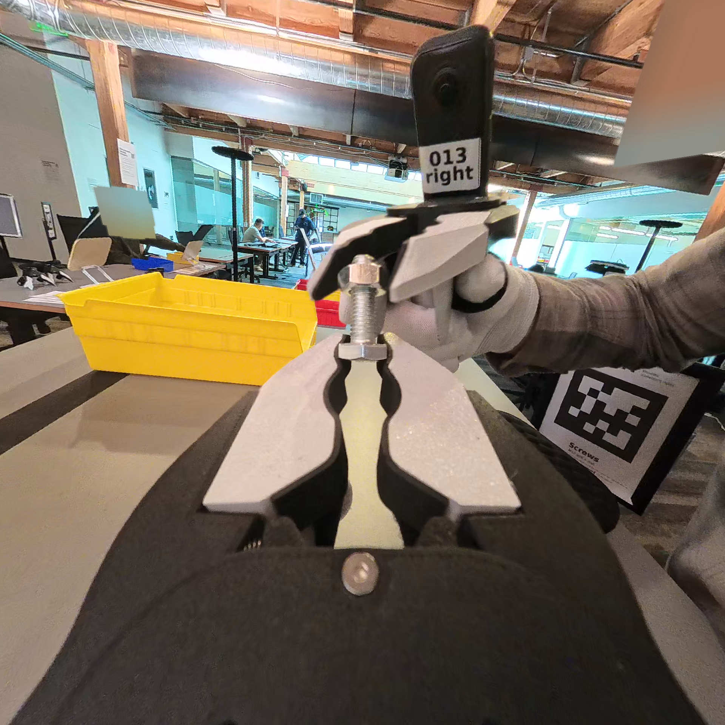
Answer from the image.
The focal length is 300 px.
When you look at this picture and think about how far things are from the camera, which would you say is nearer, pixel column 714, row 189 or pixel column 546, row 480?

pixel column 546, row 480

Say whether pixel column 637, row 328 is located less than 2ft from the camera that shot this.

yep

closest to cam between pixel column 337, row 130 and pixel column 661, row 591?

pixel column 661, row 591

